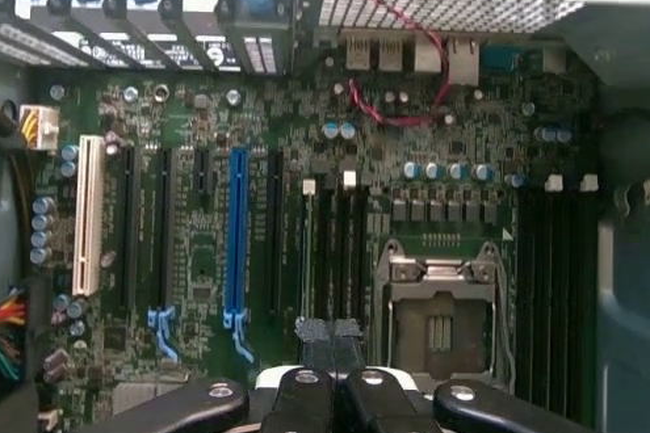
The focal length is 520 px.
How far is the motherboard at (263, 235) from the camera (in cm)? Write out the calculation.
True span ~ 27.6 cm
Edge pixels: (32, 254), (516, 216)
Span in the image = sqrt((516 - 32)**2 + (254 - 216)**2) = 485 px
Depth = focal length * true span / span in the image = 520 * 27.6 / 485 = 29.6 cm
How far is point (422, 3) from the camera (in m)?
0.225
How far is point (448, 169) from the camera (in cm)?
29.6
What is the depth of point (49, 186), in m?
0.294
